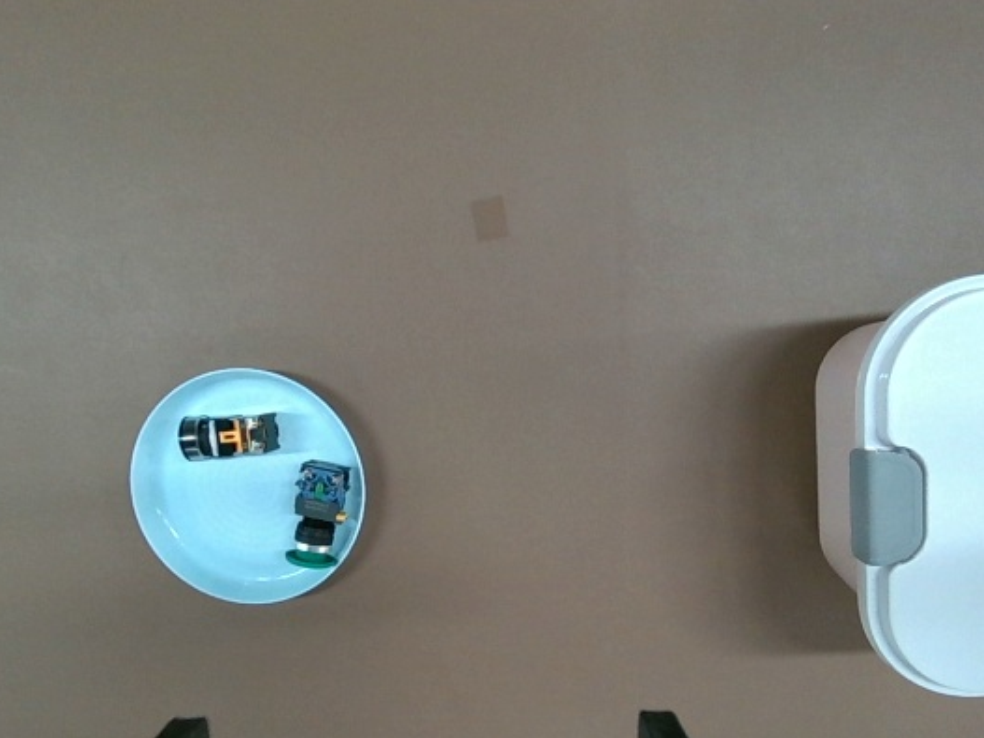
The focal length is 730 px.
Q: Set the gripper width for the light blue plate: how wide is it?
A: 18.5 centimetres.
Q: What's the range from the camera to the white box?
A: 38.5 centimetres.
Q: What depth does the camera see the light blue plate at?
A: 58.4 centimetres.
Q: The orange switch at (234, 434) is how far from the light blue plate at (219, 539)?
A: 10.2 centimetres.
